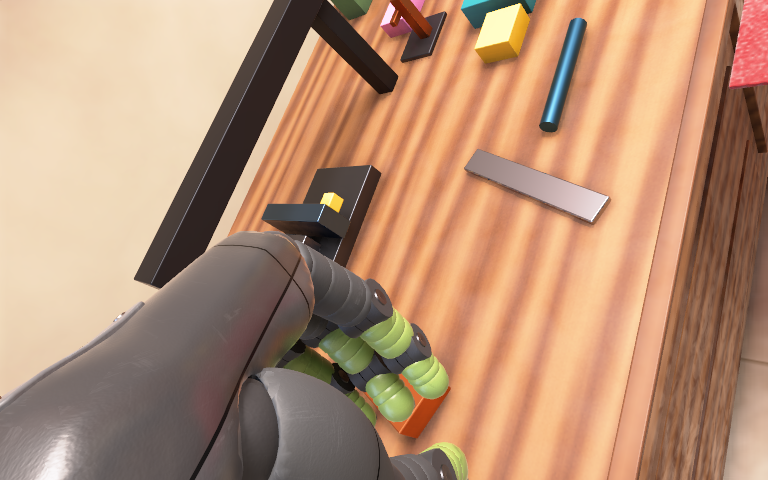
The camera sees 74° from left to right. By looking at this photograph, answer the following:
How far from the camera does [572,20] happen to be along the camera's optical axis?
1.893ft

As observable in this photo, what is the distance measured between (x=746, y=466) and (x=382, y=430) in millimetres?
779

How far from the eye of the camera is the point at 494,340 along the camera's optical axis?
1.592 ft

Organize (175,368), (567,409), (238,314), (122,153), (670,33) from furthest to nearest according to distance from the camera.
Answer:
1. (122,153)
2. (670,33)
3. (567,409)
4. (238,314)
5. (175,368)

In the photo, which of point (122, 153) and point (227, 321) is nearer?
point (227, 321)

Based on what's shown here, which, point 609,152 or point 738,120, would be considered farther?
point 738,120

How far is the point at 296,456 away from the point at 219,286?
3.9 centimetres

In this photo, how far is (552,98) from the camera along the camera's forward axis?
0.55 meters

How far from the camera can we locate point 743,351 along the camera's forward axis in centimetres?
97.9

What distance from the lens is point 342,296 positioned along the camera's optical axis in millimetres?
159

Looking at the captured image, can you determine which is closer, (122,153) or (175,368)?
(175,368)

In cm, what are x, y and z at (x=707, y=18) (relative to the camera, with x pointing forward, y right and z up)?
(48.9, 31.2, 21.3)

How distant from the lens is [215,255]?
0.404ft

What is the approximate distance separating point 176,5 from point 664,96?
1.14 m

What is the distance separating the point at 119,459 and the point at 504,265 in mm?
473

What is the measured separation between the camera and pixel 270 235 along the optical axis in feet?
0.45

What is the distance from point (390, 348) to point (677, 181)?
1.218 ft

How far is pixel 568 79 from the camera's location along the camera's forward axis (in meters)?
0.55

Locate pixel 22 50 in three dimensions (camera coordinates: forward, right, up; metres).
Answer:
(1.004, -0.715, 0.375)

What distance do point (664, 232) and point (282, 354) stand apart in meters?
0.40

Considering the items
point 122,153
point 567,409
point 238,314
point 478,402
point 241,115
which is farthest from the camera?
point 122,153

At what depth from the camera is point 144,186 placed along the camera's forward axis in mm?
1182

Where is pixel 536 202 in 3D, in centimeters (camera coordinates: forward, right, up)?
(52.4, 15.7, 3.9)
